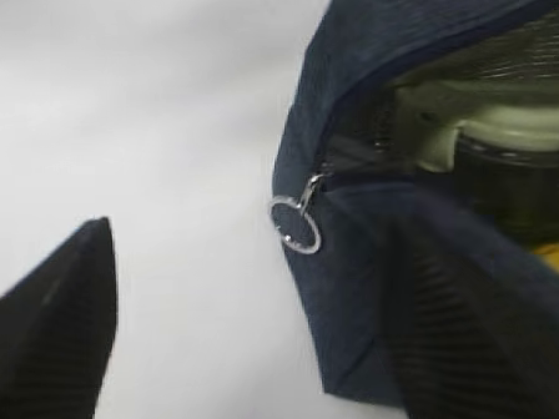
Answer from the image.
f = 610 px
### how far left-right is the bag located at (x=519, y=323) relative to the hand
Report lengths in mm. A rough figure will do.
35 right

